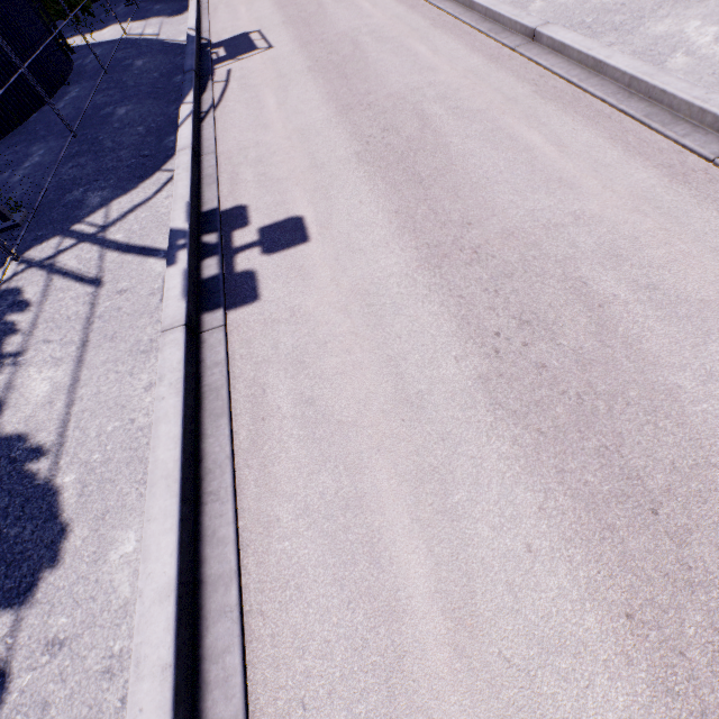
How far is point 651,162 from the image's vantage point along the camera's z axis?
481 cm

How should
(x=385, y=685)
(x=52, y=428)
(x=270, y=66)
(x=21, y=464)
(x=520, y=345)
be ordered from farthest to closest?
(x=270, y=66), (x=52, y=428), (x=21, y=464), (x=520, y=345), (x=385, y=685)

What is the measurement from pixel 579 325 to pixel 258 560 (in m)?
3.78

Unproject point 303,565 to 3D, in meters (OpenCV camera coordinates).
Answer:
(-0.46, 1.70, 2.97)

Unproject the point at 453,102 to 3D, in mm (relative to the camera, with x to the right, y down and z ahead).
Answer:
(1767, -4837, 6773)

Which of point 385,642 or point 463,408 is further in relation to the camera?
point 463,408

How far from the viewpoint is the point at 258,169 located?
6.84 metres

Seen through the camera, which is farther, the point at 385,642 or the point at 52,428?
the point at 52,428

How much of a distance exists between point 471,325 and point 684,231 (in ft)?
8.79

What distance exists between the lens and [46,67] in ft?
40.1

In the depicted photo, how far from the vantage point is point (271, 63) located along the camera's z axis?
1006 centimetres

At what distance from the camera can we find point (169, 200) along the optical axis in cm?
723

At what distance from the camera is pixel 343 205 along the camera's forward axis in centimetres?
566

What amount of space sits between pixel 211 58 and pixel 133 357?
11616mm

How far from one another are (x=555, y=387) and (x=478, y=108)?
571 centimetres

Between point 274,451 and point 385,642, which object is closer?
point 385,642

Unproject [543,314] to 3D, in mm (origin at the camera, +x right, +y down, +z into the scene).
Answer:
(1964, -486, 3844)

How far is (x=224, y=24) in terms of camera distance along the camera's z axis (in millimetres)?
13633

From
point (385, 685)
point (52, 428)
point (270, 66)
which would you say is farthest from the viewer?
point (270, 66)

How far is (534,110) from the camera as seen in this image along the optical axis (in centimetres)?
607

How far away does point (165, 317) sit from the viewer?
4.57 m

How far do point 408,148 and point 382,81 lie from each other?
307cm

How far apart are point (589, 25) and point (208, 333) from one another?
1040 cm
